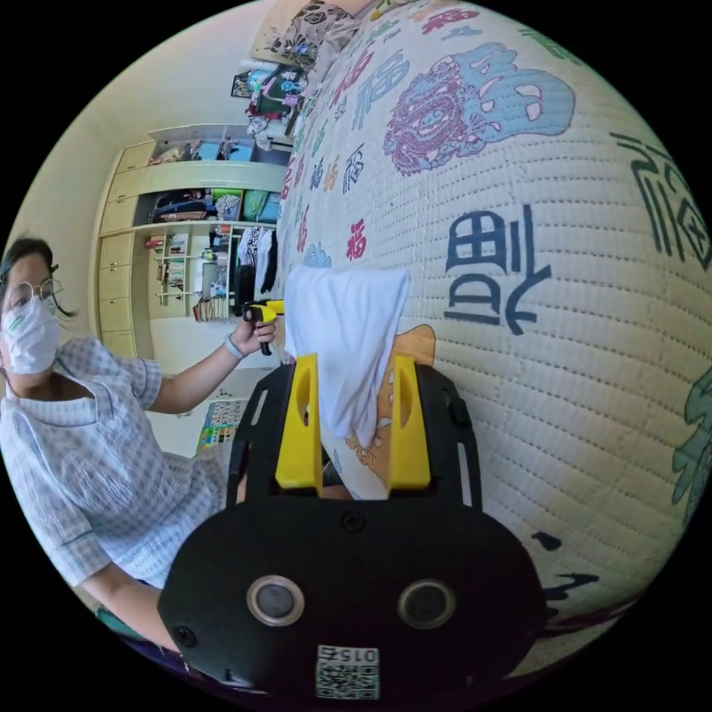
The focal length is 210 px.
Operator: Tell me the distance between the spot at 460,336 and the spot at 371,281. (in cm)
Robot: around 8.3 cm
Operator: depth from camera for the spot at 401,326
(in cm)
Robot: around 15.2 cm
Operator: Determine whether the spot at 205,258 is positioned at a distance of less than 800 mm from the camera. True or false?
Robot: false
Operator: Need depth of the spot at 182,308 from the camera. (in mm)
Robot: around 2144 mm
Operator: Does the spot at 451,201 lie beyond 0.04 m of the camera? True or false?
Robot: true
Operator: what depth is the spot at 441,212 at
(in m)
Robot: around 0.105 m
